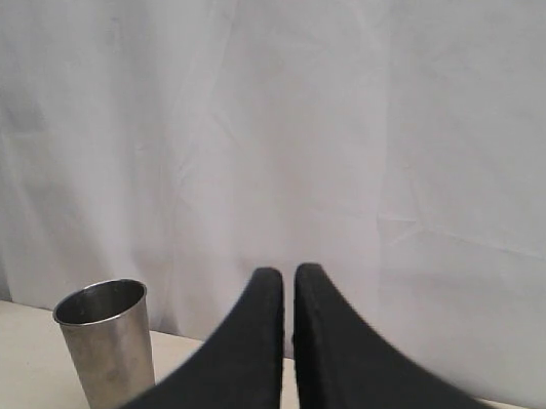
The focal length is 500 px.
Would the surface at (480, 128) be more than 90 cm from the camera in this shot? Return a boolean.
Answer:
False
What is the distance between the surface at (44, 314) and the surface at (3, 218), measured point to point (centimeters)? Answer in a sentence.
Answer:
Measured in 3D, the distance from the surface at (44, 314) to the surface at (3, 218) is 16.0 cm.
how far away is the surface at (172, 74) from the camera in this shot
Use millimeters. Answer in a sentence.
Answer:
In camera coordinates, the surface at (172, 74) has a depth of 566 mm.
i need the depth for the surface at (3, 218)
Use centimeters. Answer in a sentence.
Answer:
From the lens, the surface at (3, 218) is about 78.1 cm away.
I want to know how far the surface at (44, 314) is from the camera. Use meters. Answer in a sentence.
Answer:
The distance from the camera to the surface at (44, 314) is 0.793 m.
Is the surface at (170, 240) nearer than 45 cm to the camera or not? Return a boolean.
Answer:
False
